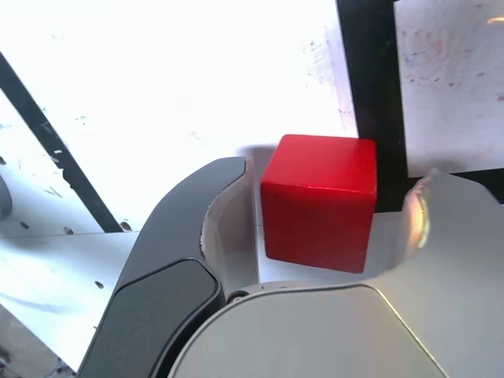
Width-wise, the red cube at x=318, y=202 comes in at 40 mm.
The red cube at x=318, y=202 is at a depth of 110 mm.
